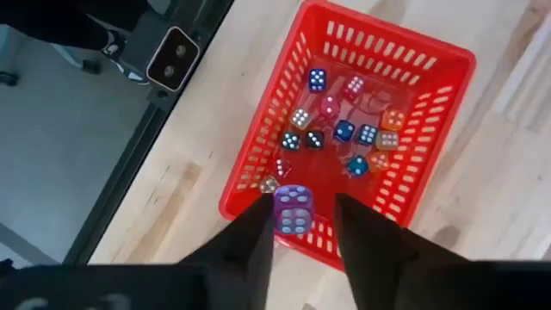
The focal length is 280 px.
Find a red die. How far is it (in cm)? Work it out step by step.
Position in the image: (353, 89)
Endpoints: (345, 96), (362, 79)
Span in pixels = sqrt((362 - 345)**2 + (96 - 79)**2) = 24 px
Actual span ~ 1.8 cm
Depth = focal length * actual span / span in pixels = 280 * 1.8 / 24 = 21.0 cm
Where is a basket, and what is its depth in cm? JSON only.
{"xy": [416, 69], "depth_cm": 19.7}
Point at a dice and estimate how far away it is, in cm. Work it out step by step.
Position in the image: (318, 77)
Endpoints: (317, 68), (317, 91)
Span in pixels = 91 - 68 = 23 px
Actual span ~ 1.8 cm
Depth = focal length * actual span / span in pixels = 280 * 1.8 / 23 = 21.9 cm
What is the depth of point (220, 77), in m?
0.244
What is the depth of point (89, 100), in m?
1.169
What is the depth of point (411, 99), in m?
0.219
